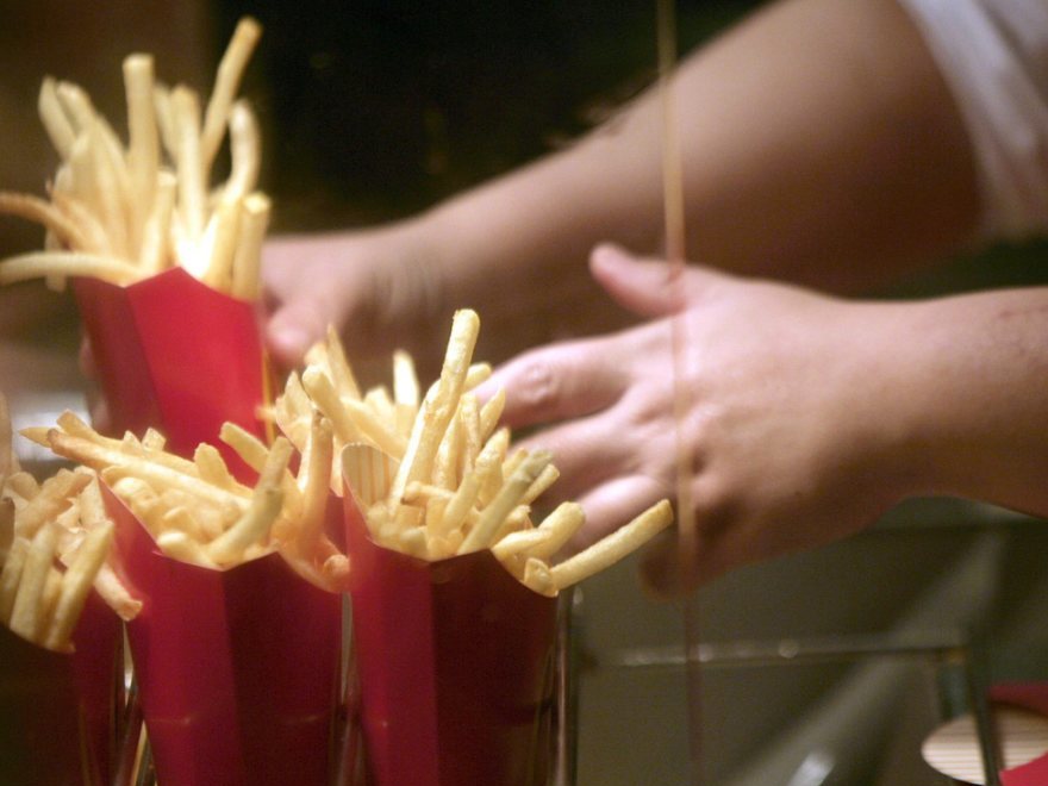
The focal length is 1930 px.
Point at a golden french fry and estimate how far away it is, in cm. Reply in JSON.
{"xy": [440, 401], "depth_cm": 55.6}
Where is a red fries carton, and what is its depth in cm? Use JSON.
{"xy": [237, 707], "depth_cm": 56.4}
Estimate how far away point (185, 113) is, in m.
0.653
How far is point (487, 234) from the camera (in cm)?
71.4
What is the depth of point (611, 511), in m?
0.592
